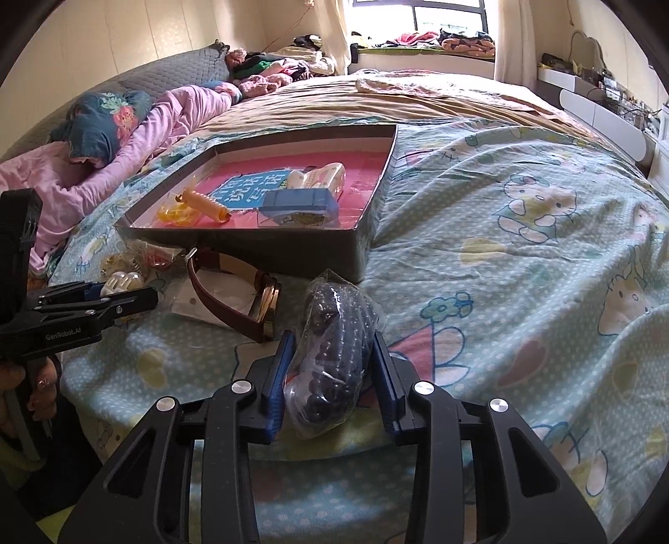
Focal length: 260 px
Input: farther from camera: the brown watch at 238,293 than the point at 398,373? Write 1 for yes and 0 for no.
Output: 1
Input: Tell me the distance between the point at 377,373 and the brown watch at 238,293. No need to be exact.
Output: 11 cm
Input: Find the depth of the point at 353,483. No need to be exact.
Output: 8 cm
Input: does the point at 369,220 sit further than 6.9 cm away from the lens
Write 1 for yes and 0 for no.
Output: 1
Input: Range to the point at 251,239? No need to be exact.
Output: 15 cm
